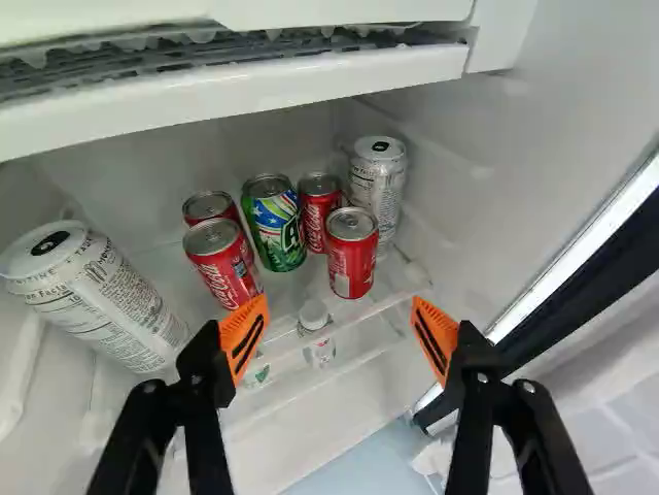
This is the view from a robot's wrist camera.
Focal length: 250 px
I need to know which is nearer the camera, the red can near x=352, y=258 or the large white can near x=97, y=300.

The large white can.

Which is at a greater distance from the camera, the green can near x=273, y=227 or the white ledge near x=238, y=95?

The green can.

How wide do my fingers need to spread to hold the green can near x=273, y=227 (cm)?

About 5.6 cm.

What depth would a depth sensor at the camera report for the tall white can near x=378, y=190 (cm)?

About 26.2 cm.

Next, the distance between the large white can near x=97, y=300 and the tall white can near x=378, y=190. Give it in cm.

About 25.4 cm.

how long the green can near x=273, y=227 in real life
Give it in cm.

About 12.0 cm.

